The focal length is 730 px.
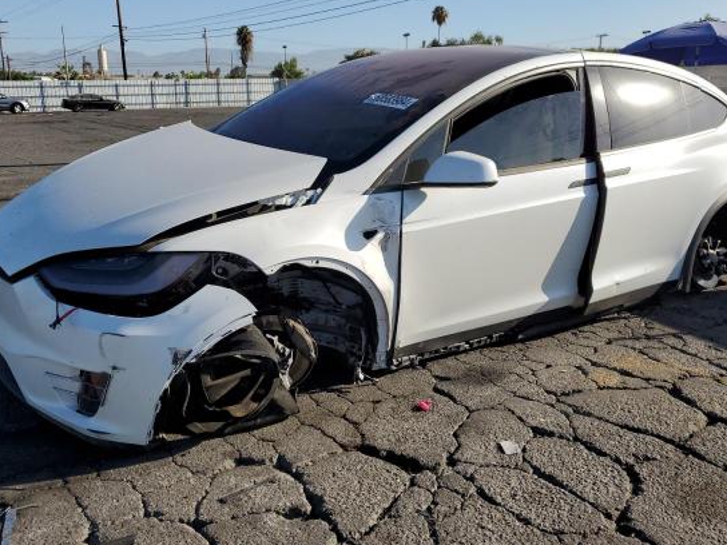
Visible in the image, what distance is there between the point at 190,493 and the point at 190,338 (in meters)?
0.56

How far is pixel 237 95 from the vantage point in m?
52.3

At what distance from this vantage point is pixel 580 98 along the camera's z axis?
12.2 ft

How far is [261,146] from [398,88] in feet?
2.44

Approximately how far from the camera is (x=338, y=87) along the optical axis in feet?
12.9

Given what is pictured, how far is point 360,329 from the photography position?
10.5ft

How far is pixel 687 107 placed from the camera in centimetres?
428

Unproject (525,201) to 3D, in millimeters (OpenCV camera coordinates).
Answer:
(771, -340, 3434)

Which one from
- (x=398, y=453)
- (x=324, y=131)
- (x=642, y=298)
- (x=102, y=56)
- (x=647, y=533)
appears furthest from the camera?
(x=102, y=56)

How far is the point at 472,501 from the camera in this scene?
8.49 ft

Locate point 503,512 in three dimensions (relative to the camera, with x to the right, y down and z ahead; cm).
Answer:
(48, 83, 253)

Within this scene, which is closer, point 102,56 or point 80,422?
point 80,422

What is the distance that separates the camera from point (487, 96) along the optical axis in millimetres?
3405

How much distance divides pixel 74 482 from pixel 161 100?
5002 centimetres

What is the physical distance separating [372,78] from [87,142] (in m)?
16.5

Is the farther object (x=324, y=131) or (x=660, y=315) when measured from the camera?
(x=660, y=315)

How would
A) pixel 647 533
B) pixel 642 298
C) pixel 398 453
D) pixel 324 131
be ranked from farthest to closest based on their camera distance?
pixel 642 298 > pixel 324 131 > pixel 398 453 > pixel 647 533

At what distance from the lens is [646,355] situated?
12.7 feet

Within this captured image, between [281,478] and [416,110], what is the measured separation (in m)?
1.71

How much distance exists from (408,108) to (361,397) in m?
1.36

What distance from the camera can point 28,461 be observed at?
9.35 ft

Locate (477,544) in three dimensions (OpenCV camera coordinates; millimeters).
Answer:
(369, 878, 2355)

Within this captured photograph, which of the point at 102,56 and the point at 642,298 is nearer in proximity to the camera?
the point at 642,298
